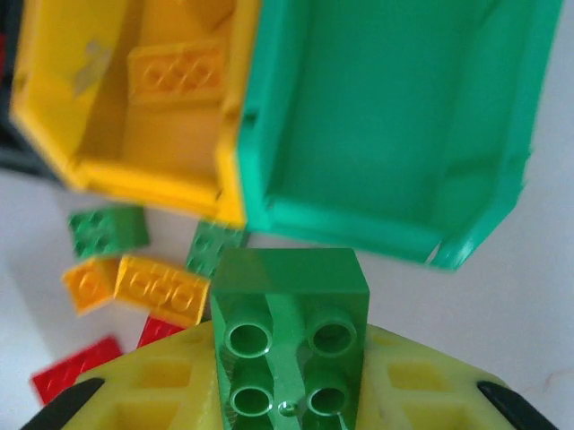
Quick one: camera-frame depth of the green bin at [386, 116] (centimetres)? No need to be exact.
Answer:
22 cm
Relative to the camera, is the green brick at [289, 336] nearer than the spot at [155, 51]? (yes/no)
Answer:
yes
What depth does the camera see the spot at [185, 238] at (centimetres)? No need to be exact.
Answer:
25 cm
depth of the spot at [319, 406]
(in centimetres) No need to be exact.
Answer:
7 cm
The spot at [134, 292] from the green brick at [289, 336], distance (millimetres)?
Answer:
200 mm
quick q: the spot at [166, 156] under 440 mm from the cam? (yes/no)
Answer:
yes
